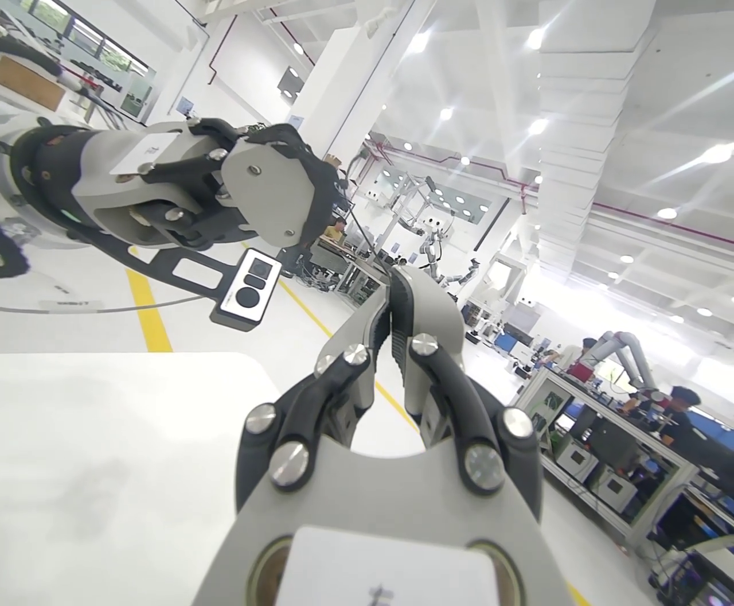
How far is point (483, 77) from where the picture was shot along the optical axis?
5.018m

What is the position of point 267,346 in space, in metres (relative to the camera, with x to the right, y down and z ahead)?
(-0.892, 0.462, 1.871)

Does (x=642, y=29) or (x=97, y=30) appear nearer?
(x=642, y=29)

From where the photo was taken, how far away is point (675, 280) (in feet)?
19.630

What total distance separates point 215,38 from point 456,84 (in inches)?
237.48

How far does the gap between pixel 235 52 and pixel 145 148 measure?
30.558ft

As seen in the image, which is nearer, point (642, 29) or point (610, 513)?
point (610, 513)

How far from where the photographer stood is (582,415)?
9.136 feet

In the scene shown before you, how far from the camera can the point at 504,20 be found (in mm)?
4017

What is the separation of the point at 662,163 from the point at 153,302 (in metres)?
7.218

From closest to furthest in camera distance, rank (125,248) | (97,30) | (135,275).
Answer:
(125,248) → (135,275) → (97,30)

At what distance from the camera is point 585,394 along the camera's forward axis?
8.164ft

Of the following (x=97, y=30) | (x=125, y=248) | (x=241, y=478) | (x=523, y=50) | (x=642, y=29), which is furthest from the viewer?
(x=97, y=30)

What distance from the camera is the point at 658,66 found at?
142.65 inches

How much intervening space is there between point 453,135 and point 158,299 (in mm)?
7096

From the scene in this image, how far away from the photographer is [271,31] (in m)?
6.605

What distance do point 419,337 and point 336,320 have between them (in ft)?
10.769

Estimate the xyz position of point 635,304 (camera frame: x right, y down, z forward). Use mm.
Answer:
(6295, 537, 6539)

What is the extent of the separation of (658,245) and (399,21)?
688.8 cm

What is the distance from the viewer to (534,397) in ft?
8.677

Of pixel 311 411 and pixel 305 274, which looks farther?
pixel 305 274

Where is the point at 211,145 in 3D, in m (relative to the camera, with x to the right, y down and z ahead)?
(-0.099, -0.077, 0.142)

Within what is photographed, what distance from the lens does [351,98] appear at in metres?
4.840
